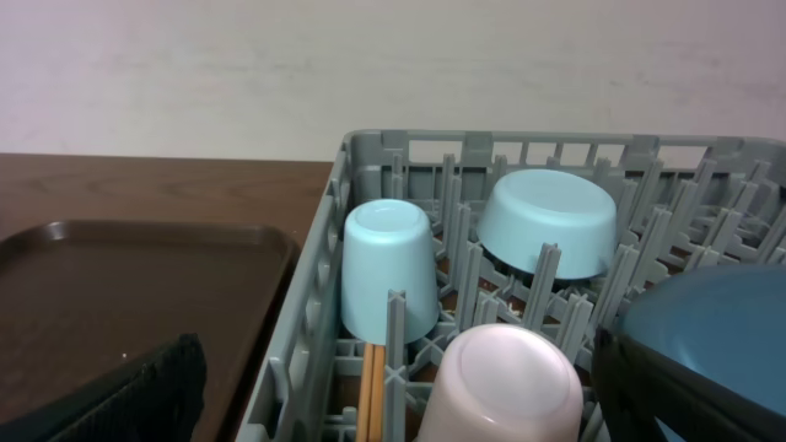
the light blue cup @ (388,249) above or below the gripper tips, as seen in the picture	above
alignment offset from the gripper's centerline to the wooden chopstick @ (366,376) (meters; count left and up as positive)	[+0.016, -0.131]
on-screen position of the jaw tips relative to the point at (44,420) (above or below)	above
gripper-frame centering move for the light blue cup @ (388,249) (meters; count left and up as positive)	[+0.001, -0.050]
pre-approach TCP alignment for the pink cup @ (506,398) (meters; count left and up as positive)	[-0.044, -0.052]
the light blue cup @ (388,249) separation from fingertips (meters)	0.155
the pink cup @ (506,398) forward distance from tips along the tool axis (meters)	0.036
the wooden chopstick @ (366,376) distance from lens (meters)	0.261
